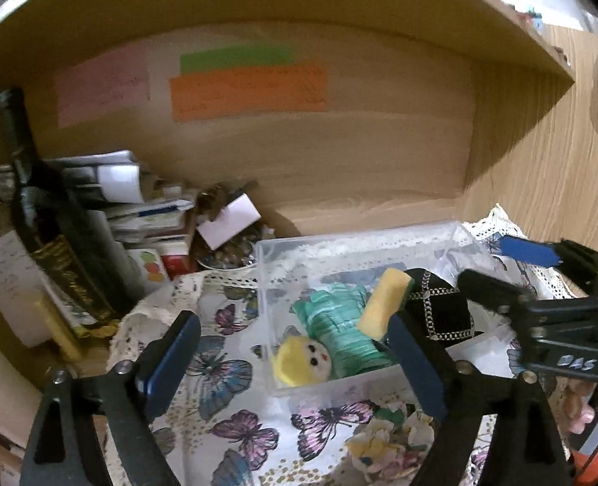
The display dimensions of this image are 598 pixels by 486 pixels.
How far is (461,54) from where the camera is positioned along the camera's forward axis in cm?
29.6

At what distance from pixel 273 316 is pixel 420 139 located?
14.43 inches

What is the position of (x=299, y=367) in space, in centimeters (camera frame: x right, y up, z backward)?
(0.0, -9.8, -18.7)

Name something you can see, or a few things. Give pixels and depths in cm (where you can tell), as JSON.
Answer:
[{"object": "clear plastic bin", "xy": [362, 241]}, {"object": "yellow-and-green sponge", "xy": [385, 304], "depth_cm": 20.9}, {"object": "dark wine bottle", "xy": [46, 224]}]

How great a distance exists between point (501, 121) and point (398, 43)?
234 millimetres

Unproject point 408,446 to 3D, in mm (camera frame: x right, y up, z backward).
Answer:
(87, -158, -140)

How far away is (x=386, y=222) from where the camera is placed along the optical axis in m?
0.461

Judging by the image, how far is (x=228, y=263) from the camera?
0.295 m

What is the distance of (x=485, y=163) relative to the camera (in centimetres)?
38.6

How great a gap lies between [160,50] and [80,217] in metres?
0.224

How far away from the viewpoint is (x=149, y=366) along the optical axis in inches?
2.67

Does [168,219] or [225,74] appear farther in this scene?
[225,74]

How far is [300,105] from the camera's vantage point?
1.023 feet

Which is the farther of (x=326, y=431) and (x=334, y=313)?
(x=334, y=313)

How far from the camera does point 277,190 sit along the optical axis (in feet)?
1.220

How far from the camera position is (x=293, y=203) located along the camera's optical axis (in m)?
0.389

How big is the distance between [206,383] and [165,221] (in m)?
0.160
